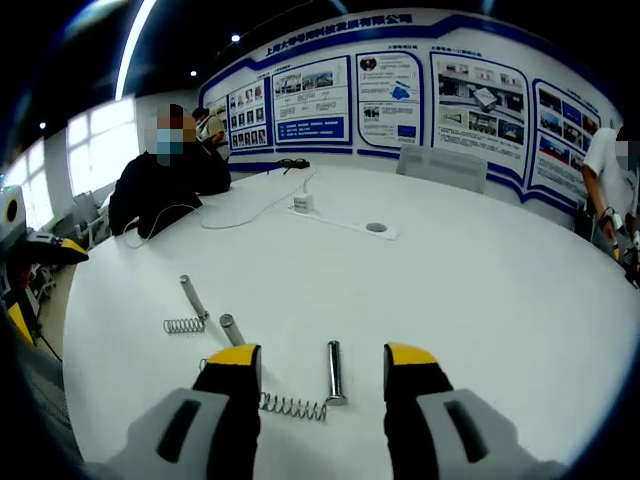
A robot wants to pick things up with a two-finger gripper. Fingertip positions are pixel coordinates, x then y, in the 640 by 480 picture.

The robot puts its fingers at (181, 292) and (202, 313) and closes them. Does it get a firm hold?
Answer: Yes

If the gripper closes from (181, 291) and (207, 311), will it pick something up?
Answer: Yes

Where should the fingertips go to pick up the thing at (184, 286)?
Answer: [[179, 307], [208, 292]]

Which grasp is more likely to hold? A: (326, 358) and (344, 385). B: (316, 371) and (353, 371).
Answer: B

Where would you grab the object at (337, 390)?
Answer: [[315, 373], [354, 370]]

